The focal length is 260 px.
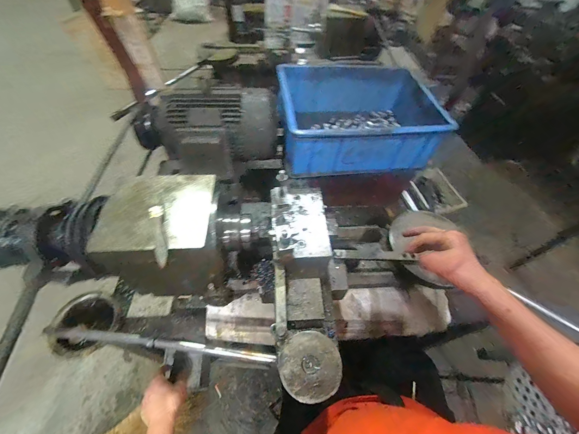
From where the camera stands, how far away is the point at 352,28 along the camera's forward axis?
3.452ft

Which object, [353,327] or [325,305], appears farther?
[353,327]

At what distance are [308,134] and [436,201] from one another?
540 mm

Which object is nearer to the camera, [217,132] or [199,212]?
[199,212]

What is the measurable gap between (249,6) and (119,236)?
267.3cm

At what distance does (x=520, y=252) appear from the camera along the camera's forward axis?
1.72 meters

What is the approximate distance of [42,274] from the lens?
1.434 feet

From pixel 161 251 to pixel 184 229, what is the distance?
50mm

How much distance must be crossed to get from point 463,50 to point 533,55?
34.9cm

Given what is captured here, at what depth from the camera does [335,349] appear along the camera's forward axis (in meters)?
0.43

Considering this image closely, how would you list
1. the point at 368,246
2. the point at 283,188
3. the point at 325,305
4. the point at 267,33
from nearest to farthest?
the point at 325,305
the point at 283,188
the point at 368,246
the point at 267,33

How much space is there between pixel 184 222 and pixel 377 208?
2.001 ft

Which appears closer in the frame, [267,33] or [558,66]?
[558,66]

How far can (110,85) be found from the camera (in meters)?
0.79

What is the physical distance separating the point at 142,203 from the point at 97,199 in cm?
10.6

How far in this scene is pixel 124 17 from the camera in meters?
0.64

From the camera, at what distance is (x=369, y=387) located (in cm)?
57.0

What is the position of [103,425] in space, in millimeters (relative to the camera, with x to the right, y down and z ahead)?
(-782, 876, 1078)

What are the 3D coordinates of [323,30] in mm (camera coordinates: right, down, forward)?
(149, -812, 1119)

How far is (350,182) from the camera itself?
0.79 metres

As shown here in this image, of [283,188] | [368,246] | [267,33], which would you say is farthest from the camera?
[267,33]

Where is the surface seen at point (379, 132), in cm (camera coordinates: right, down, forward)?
(20.3, -18.9, 57.7)

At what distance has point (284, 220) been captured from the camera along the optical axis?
548 millimetres
